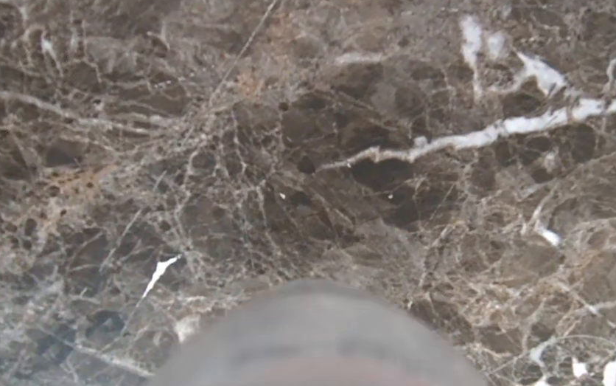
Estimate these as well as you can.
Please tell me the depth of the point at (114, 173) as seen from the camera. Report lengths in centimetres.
17.6
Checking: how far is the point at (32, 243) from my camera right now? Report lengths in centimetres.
17.5
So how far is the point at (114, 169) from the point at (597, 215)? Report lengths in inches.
7.0
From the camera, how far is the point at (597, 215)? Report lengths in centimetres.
18.1
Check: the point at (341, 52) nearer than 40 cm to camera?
yes
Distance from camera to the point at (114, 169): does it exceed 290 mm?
no
